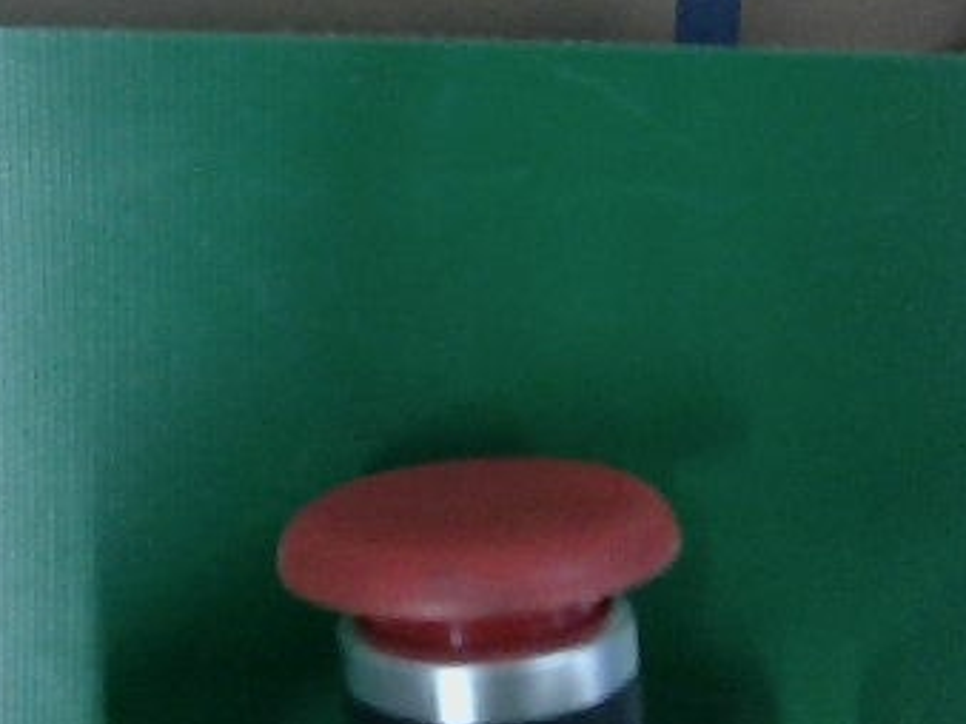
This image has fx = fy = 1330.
(1) Let me know the length of the red-capped button. Use cm. Tell me briefly.
Solution: 4.1 centimetres or so.
(2) Estimate the camera's range to the red-capped button. Use cm. Answer in a sentence.
Solution: The depth is 13.0 centimetres.
